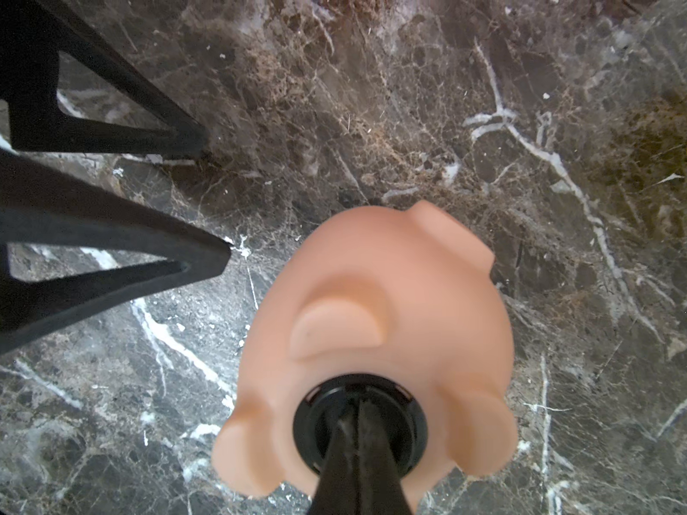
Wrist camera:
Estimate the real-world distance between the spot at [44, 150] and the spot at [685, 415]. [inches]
Approximately 16.6 in
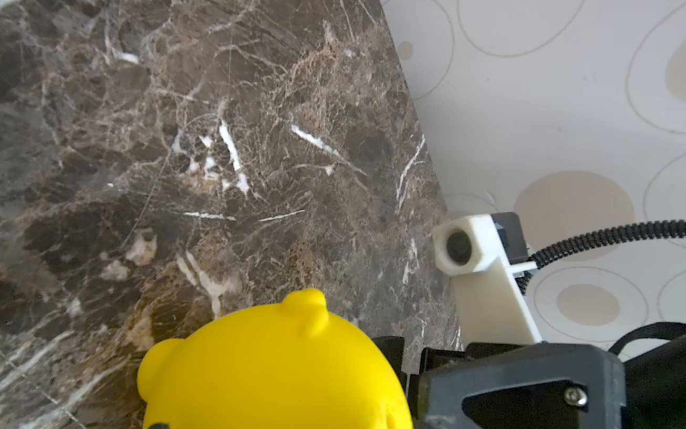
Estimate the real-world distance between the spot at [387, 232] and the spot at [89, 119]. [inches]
Approximately 9.1 in
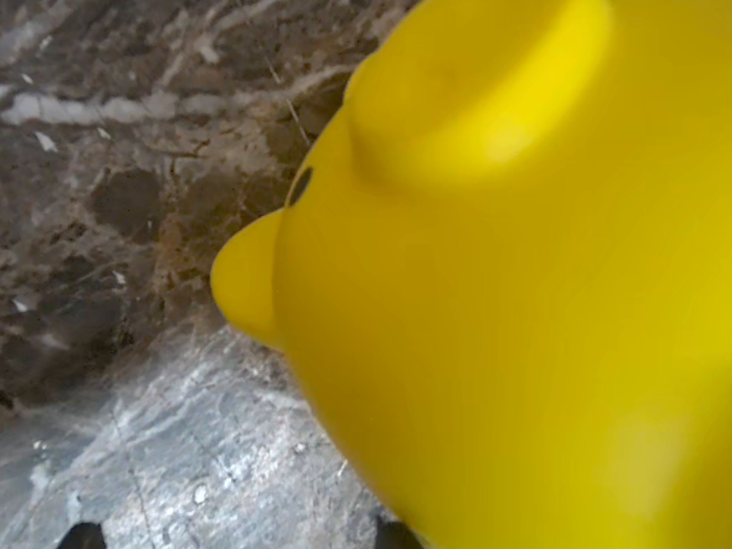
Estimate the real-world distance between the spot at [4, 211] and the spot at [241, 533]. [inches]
Approximately 3.8 in
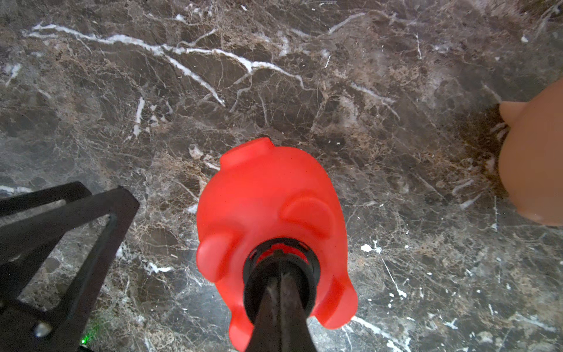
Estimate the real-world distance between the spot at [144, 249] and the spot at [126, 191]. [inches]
Approximately 4.8 in
